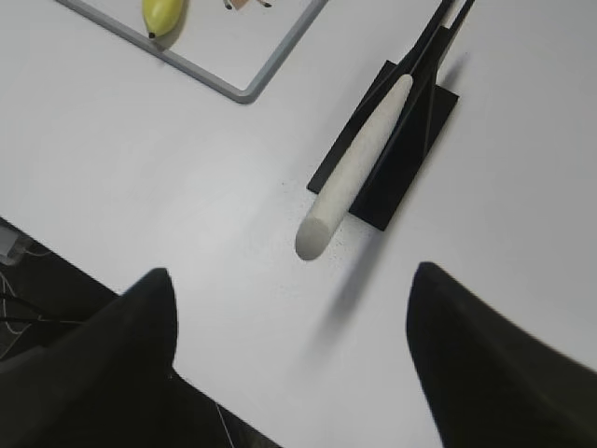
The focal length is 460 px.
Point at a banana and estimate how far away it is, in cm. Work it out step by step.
Pixel: (166, 21)
Edges: (144, 19), (178, 19)
Apparent size = 178 - 144 = 34 px
True size: about 3.3 cm
Depth = focal length * true size / apparent size = 460 * 3.3 / 34 = 44.6 cm
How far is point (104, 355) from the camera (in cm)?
7.8
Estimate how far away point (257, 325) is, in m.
0.37
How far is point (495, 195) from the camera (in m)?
0.41
